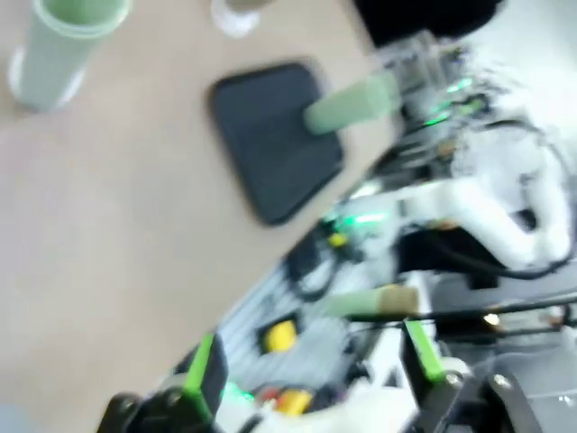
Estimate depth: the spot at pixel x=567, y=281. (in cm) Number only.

239.5

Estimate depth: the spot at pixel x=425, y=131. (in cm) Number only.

218.6

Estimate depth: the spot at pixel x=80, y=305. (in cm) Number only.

30.5

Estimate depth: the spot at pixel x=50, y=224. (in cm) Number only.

29.1

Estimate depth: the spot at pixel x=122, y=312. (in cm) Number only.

34.2

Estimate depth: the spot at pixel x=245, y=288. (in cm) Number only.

49.3

